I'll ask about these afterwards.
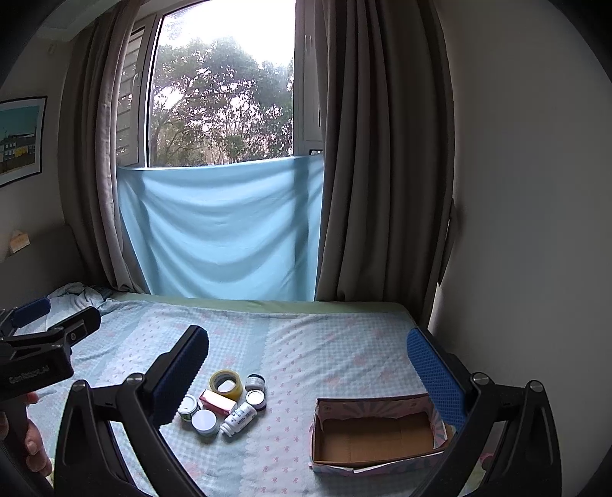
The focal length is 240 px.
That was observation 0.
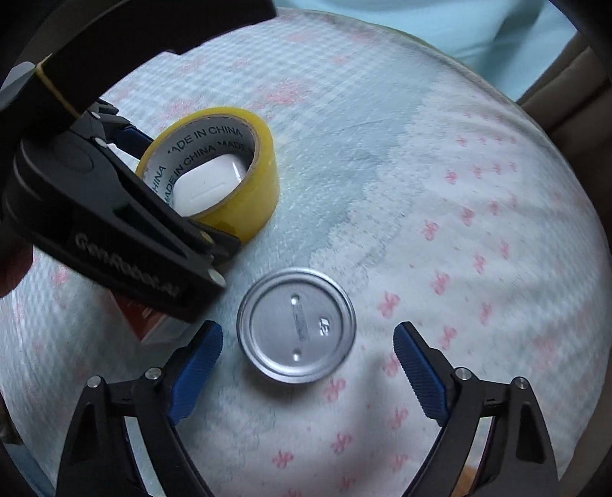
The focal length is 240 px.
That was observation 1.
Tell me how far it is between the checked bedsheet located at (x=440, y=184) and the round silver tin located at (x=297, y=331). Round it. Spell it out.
fifteen centimetres
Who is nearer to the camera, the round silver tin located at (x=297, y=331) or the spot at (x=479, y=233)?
the round silver tin located at (x=297, y=331)
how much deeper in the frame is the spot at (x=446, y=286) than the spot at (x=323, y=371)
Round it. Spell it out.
four centimetres
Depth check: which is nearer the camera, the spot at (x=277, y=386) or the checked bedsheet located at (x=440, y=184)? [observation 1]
the spot at (x=277, y=386)
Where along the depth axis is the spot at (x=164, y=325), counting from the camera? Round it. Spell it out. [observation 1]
ten centimetres
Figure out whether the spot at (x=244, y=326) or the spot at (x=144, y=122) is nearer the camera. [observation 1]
the spot at (x=244, y=326)
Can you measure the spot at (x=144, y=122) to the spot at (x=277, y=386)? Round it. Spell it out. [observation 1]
twenty-seven centimetres
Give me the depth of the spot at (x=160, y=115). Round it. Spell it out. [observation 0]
ninety-four centimetres
